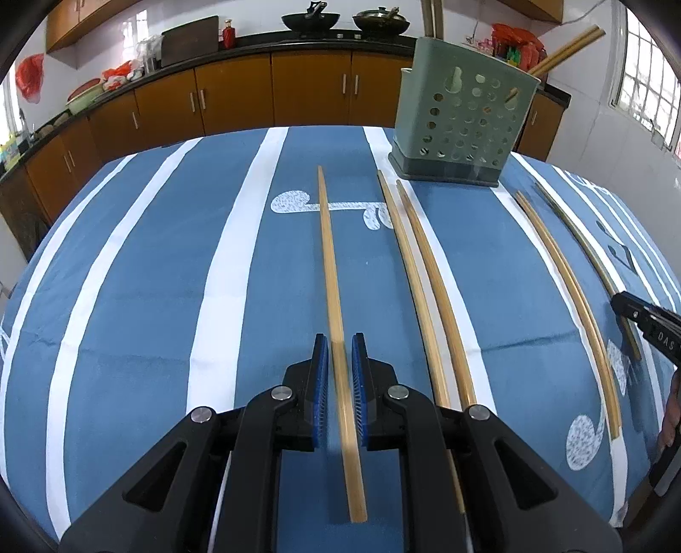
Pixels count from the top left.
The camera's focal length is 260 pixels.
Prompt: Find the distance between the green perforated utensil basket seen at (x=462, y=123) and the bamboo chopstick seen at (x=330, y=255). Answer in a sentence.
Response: The direct distance between the green perforated utensil basket seen at (x=462, y=123) and the bamboo chopstick seen at (x=330, y=255) works out to 177 millimeters.

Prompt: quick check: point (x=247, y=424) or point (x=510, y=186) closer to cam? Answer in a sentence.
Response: Of point (x=247, y=424) and point (x=510, y=186), the lower depth value goes to point (x=247, y=424).

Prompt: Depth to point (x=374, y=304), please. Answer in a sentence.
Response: The depth of point (x=374, y=304) is 149 millimeters.

